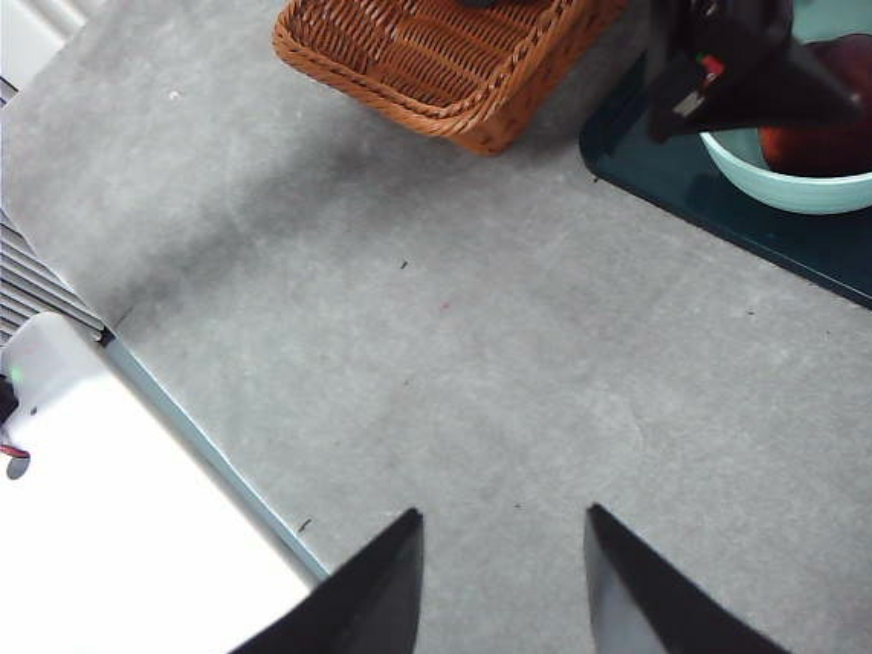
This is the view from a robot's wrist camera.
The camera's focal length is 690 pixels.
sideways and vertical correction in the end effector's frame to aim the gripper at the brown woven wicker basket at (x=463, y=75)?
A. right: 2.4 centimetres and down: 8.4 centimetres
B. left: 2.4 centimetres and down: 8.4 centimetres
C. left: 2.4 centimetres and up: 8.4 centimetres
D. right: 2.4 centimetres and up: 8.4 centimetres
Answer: C
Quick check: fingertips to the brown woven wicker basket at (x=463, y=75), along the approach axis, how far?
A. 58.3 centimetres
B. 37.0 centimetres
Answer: B
